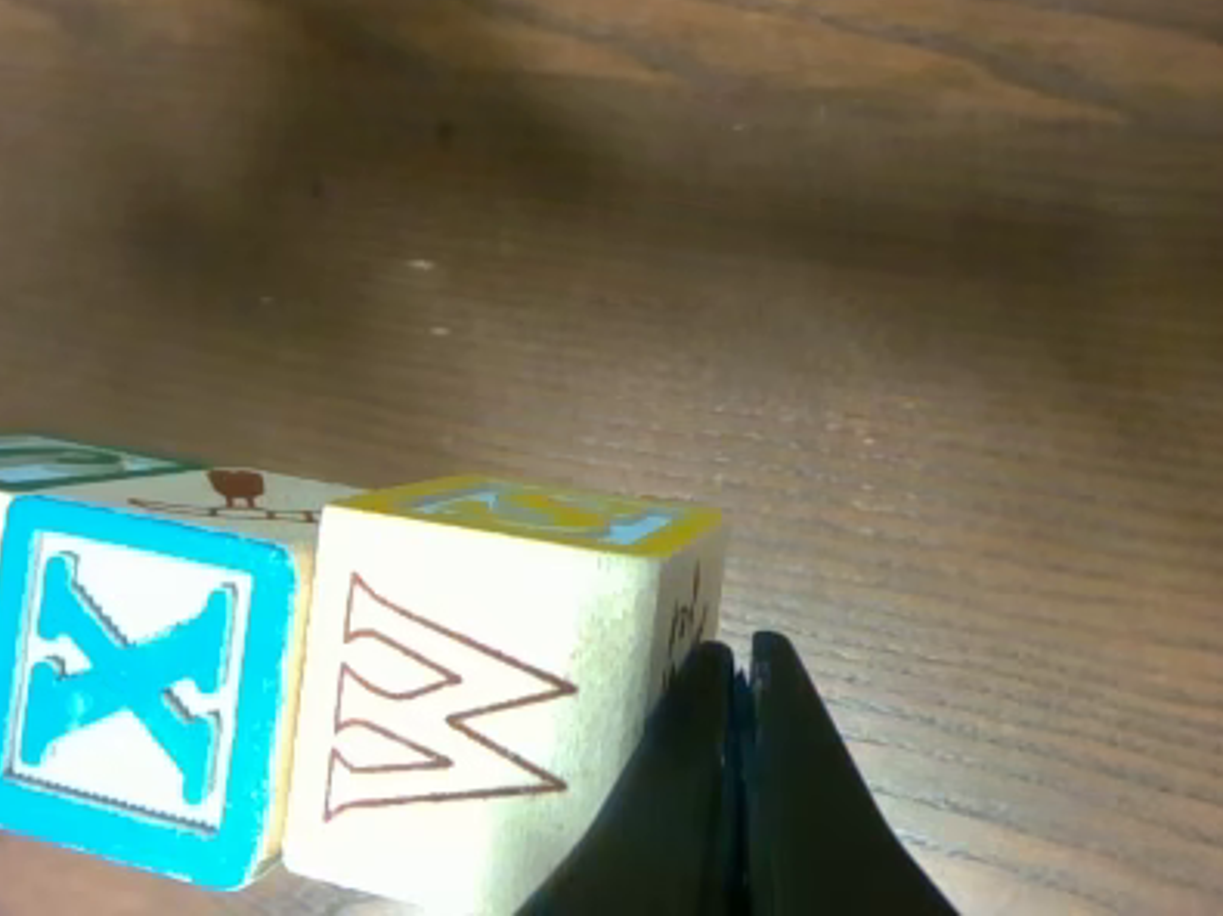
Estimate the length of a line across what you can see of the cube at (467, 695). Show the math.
Physical size ~ 2.9 cm
Opposite edges: (304, 672), (641, 720)
Size in the image = sqrt((641 - 304)**2 + (720 - 672)**2) = 340 px
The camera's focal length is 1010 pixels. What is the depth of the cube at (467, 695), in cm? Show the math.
Depth = focal length * physical size / size in the image = 1010 * 2.9 / 340 = 8.6 cm
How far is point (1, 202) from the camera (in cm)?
27.7
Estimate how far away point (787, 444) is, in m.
0.22
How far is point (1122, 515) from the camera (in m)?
0.21
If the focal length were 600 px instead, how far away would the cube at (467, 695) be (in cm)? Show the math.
Depth = focal length * physical size / size in the image = 600 * 2.9 / 340 = 5.1 cm
